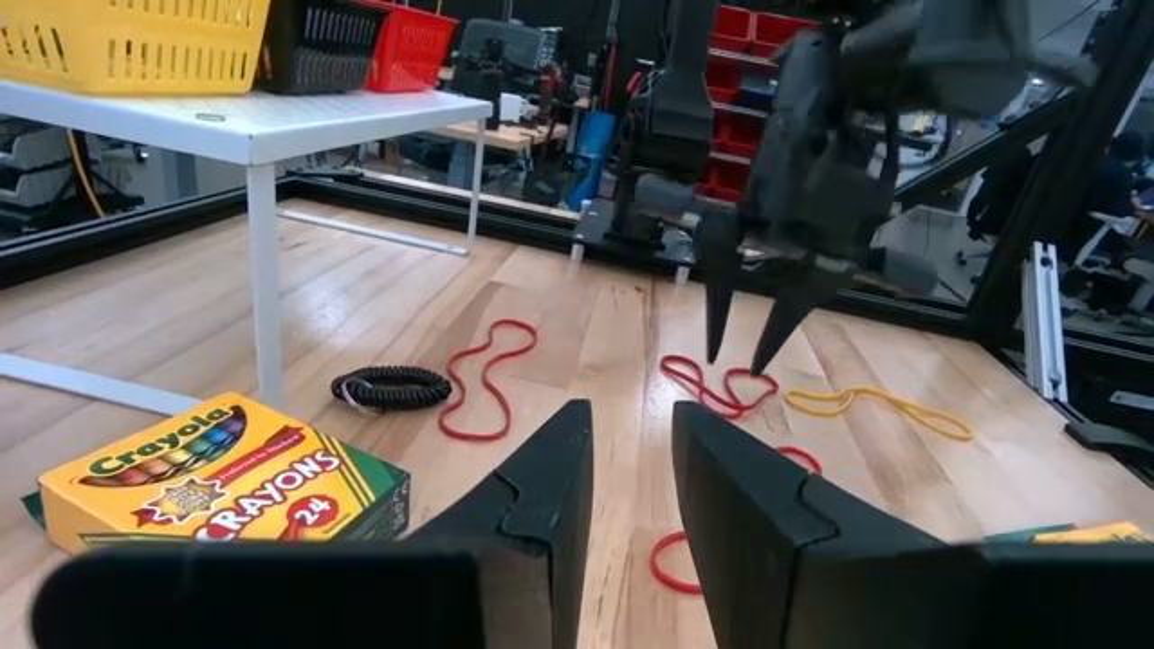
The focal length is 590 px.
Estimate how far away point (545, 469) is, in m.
0.077
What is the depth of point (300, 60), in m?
0.316
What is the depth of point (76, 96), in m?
0.216
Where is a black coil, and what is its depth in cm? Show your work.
Location: (392, 386)
Edge pixels: (332, 389), (451, 389)
Apparent span = 451 - 332 = 119 px
Actual span: about 6.0 cm
Depth = focal length * actual span / apparent span = 590 * 6.0 / 119 = 29.7 cm
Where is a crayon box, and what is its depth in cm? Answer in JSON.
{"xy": [217, 473], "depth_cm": 20.5}
